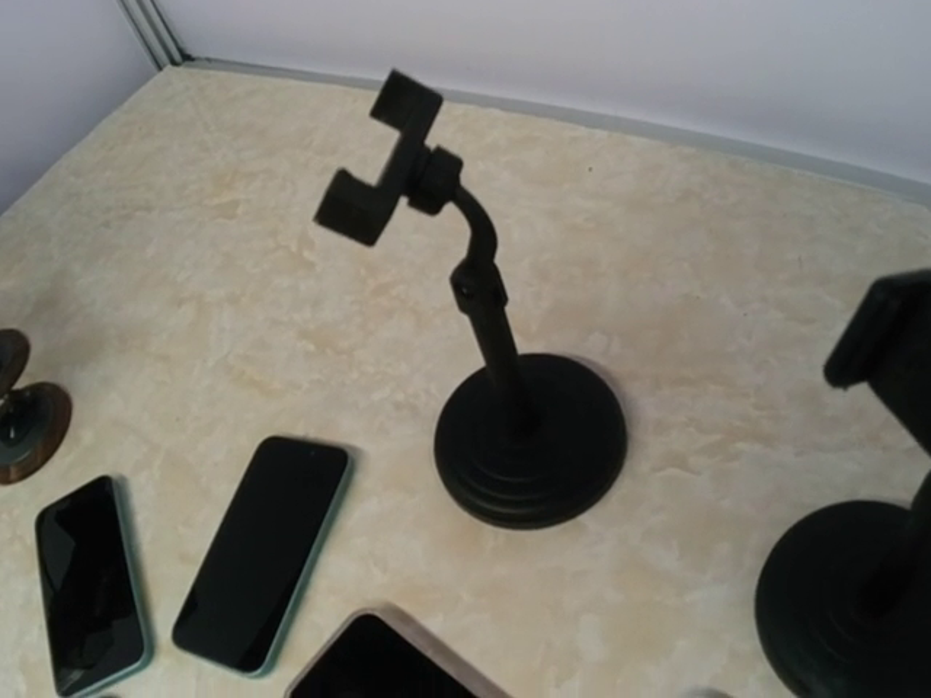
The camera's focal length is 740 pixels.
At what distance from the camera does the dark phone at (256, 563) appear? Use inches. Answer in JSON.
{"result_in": 16.5}
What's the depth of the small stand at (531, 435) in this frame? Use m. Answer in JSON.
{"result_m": 0.416}
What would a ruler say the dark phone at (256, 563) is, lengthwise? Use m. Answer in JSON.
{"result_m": 0.144}
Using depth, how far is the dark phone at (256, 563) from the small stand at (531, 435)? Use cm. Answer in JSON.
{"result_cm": 17.7}
